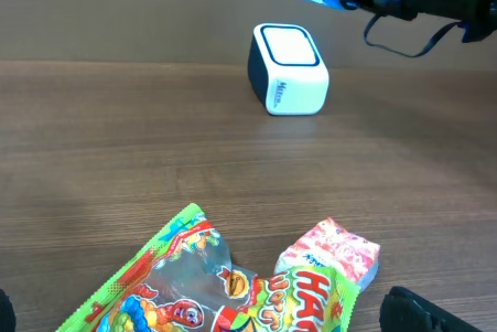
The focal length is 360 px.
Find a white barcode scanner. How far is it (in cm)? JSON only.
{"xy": [288, 72], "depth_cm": 46.6}
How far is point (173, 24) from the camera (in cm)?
55.9
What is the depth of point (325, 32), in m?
0.612
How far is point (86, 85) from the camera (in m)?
0.507
